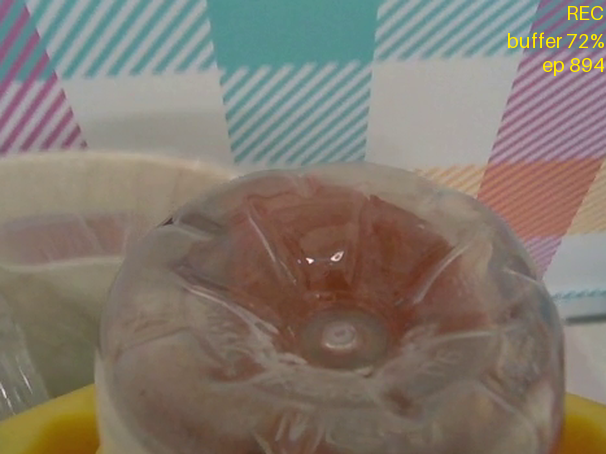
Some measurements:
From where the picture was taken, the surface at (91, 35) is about 0.259 meters away.
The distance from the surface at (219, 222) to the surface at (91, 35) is 0.219 meters.
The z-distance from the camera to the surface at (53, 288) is 0.213 meters.
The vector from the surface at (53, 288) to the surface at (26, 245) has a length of 0.026 meters.
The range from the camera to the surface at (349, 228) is 0.088 meters.
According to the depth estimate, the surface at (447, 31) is 0.270 meters from the camera.
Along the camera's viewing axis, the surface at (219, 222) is 0.087 meters out.
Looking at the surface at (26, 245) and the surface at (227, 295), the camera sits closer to the surface at (227, 295).
